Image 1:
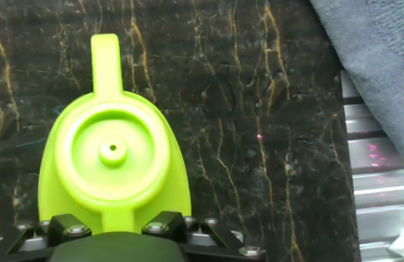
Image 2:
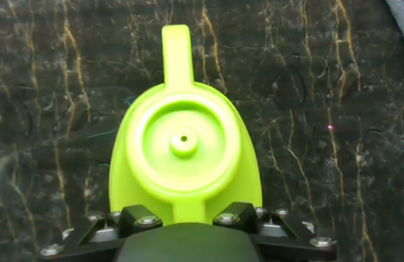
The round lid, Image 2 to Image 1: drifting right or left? Left.
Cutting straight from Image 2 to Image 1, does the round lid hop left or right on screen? Left.
